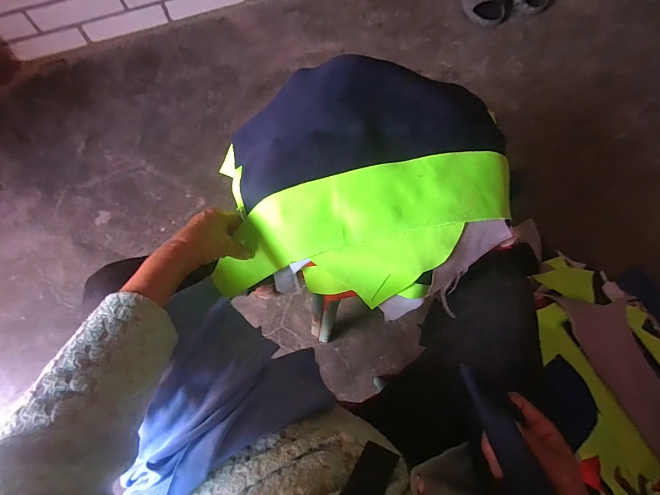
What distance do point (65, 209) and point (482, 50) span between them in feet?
4.064

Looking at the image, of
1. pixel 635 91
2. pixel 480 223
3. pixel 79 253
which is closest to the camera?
pixel 480 223

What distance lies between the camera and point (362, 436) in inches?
14.10

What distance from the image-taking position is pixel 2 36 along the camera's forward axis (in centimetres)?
88.6

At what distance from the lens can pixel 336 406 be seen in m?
0.435

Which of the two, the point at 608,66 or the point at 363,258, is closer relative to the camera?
the point at 363,258

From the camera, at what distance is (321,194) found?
0.419m

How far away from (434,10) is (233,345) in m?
1.174

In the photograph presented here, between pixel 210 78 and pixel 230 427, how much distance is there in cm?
96.5

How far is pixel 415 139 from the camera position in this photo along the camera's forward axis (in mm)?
434

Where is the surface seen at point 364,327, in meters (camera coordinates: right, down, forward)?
(0.082, 0.188, 0.818)

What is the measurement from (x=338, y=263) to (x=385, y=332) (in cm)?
46.2

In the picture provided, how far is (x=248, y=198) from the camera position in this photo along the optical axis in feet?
1.474

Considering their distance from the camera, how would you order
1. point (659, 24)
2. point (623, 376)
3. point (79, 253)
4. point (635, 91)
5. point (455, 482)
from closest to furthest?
1. point (455, 482)
2. point (623, 376)
3. point (79, 253)
4. point (635, 91)
5. point (659, 24)

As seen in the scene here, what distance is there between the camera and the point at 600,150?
101.6 centimetres

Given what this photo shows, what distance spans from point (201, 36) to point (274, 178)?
2.853ft

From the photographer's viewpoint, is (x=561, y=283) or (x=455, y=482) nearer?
(x=455, y=482)

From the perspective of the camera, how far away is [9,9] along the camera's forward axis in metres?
0.853

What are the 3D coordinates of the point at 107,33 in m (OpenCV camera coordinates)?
(-0.640, -0.615, 1.002)

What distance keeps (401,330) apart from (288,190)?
0.520 metres

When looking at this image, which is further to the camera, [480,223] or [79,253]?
[79,253]

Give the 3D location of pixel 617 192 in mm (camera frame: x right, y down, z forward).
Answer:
(829, -158, 1002)

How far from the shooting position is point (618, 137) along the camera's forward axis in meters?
0.981
